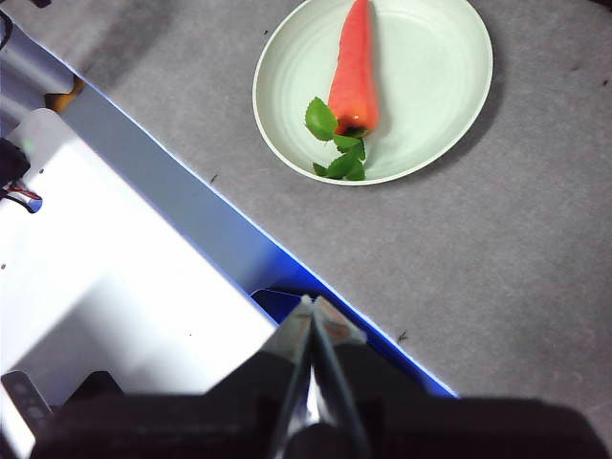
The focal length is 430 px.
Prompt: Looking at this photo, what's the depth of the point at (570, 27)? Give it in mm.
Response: 349 millimeters.

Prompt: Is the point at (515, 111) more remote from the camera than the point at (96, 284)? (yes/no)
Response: No.

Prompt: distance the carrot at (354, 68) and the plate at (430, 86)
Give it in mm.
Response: 68 millimeters.

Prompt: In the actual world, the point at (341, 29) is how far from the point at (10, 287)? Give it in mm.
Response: 419 millimeters.

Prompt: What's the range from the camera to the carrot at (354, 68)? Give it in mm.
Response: 355 millimeters.

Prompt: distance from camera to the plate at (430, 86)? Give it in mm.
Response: 366 millimeters.

